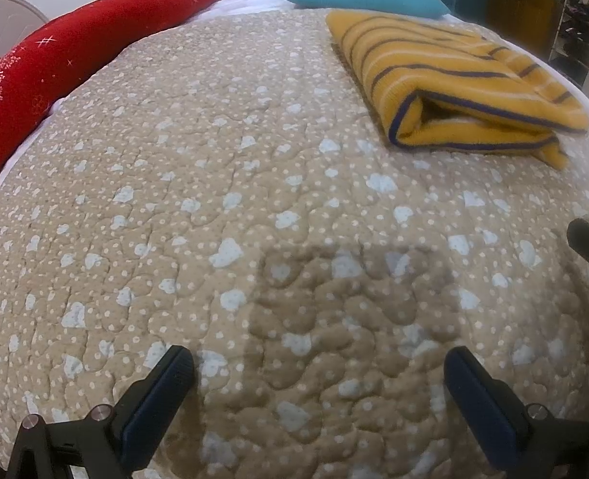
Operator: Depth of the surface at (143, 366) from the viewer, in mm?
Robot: 118 mm.
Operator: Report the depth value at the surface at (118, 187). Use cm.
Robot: 19.9 cm.
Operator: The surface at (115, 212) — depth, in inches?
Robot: 7.2 in.
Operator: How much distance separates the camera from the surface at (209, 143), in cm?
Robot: 21.8 cm.
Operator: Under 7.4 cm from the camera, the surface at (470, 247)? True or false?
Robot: False.
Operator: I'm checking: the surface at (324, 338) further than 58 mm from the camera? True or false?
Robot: True.
